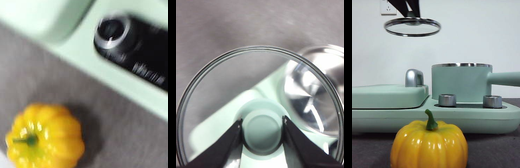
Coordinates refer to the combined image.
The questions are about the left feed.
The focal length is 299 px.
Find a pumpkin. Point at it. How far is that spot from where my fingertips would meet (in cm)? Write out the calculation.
Where the fingertips would meet: pixel (66, 163), depth ≈ 12.3 cm
Pumpkin: pixel (44, 141), depth ≈ 29.6 cm
Forward = object depth - fingertip depth = 29.6 - 12.3 = 17.3 cm
Right of the fingertips ≈ -2.0 cm
Down from the fingertips ≈ 2.0 cm
Distance = √(forward² + right² + down²) = √(17.3² + (-2.0)² + 2.0²) = 17.5 cm
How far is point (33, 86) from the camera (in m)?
0.385
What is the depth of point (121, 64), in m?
0.268
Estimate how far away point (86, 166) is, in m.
0.321
